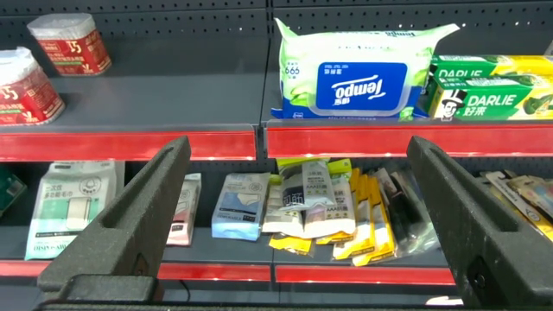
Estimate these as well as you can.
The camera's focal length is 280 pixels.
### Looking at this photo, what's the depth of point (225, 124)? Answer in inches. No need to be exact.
~14 inches.

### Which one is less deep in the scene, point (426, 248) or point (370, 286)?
Point (426, 248).

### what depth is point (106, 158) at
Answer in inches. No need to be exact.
~15 inches.

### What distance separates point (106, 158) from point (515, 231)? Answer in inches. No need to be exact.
~17 inches.

